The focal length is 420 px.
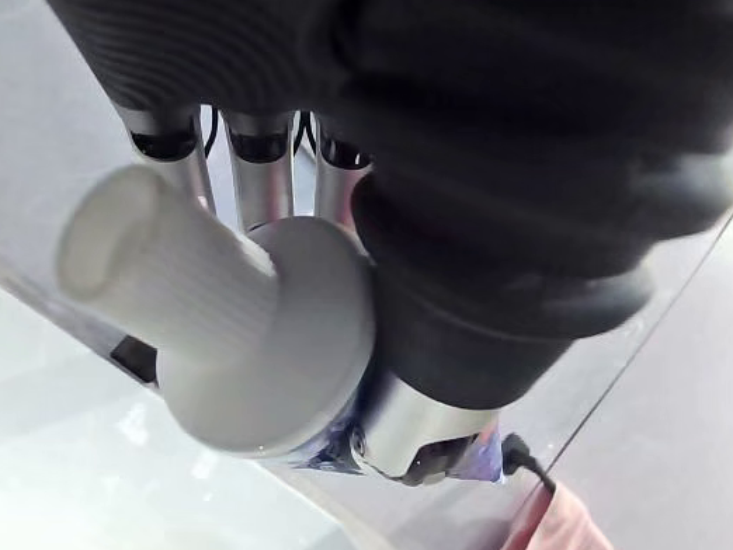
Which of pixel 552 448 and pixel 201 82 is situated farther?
pixel 552 448

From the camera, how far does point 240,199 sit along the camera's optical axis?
140 millimetres

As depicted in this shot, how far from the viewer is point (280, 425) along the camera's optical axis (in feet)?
0.245

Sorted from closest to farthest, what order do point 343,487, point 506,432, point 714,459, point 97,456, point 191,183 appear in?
point 191,183 → point 97,456 → point 343,487 → point 506,432 → point 714,459

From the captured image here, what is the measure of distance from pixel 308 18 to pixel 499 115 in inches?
1.03

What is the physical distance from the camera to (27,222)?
0.388 meters

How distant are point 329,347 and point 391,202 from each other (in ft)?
0.091

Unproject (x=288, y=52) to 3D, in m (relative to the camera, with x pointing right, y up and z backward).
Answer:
(-0.010, 0.029, -0.059)

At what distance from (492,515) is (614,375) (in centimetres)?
35.3

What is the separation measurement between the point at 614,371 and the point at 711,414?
343 mm

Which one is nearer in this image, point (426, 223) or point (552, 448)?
point (426, 223)

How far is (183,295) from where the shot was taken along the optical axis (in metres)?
0.064

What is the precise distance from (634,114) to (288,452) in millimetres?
74

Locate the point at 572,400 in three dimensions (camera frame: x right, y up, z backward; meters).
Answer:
(0.362, -0.223, -0.740)

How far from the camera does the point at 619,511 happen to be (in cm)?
81.9

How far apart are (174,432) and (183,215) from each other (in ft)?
1.126

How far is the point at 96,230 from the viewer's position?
57mm

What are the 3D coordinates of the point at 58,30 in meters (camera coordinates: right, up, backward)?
(-0.281, 0.222, -0.396)

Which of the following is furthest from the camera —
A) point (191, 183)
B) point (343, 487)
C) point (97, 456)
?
point (343, 487)

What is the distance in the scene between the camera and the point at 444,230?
6.4cm

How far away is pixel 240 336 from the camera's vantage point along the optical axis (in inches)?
2.89

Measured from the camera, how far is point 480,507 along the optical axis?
0.652 metres
